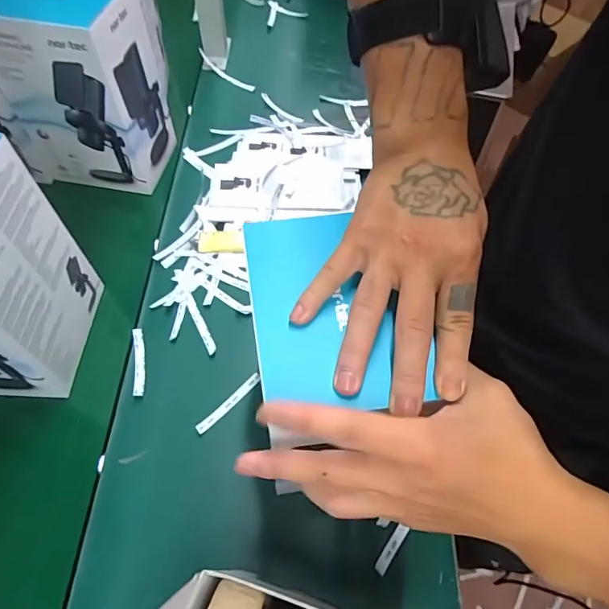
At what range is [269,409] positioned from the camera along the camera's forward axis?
0.743ft

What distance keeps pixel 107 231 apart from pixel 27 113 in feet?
0.681

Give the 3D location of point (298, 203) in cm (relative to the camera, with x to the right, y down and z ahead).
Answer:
(-0.8, -13.9, 62.5)

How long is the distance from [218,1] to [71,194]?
17.50 inches

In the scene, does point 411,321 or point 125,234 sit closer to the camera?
point 411,321

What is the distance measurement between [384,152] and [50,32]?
413 millimetres

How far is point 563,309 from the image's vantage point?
0.839ft

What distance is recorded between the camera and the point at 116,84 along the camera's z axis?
1.734ft

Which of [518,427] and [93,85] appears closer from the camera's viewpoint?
[518,427]

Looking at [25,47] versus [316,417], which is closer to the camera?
[316,417]

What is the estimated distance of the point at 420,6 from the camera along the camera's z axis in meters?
0.247

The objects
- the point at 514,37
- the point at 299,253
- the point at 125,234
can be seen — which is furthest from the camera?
the point at 514,37

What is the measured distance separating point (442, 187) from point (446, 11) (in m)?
0.094

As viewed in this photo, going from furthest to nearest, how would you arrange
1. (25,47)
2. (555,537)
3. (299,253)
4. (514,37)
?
(514,37)
(25,47)
(299,253)
(555,537)

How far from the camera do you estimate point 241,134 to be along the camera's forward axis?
728 mm

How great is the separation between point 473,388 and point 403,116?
16.2 cm

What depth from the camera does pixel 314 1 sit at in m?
0.972

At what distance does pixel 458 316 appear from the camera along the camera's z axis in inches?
10.23

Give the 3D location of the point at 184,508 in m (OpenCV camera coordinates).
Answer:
(-0.116, 0.197, 0.440)

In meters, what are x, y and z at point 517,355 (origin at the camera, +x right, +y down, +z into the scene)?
(0.143, 0.035, 0.305)

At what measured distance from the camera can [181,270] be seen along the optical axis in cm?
57.4

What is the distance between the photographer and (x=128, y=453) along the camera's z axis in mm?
462

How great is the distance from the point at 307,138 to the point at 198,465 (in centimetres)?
50.3
